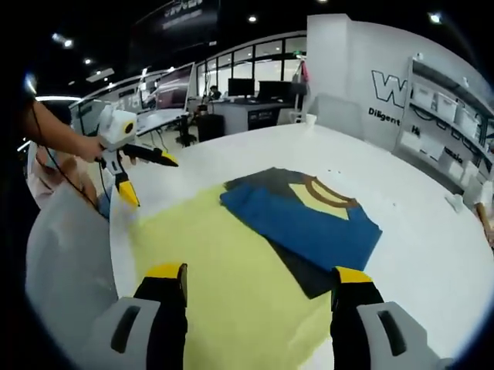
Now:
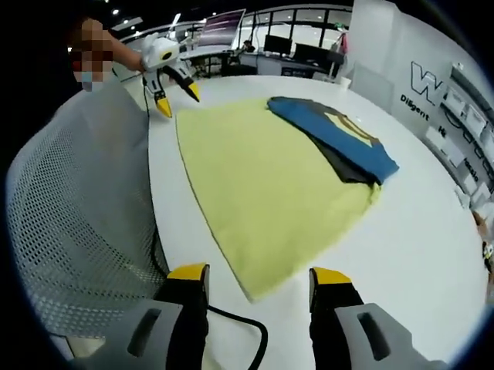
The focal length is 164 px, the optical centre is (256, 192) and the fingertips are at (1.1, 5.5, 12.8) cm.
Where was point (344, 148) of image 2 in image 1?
[312, 246]
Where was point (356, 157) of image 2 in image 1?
[327, 255]
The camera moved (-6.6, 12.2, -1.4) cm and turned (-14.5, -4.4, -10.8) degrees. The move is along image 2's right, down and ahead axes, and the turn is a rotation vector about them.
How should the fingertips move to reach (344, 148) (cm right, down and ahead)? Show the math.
Match in image 1: (312, 246)
Lens distortion: too large to triangulate
Depth by eye: about 26.2 cm
Right of the camera: about 16.2 cm
Down from the camera: about -8.2 cm
From the fingertips = (right, down, depth) - fingertips = (16.2, -8.2, 26.2) - (1.1, 5.5, 12.8) = (15.1, -13.7, 13.4) cm
Between the fingers? no
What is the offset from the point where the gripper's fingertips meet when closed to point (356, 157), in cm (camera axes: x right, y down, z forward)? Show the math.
Match in image 1: (327, 255)
Lens distortion: too large to triangulate
Depth by eye: about 24.6 cm
Right of the camera: about 17.8 cm
Down from the camera: about -6.2 cm
From the fingertips = (right, down, depth) - fingertips = (17.8, -6.2, 24.6) - (1.1, 5.5, 12.8) = (16.7, -11.7, 11.8) cm
Between the fingers? no
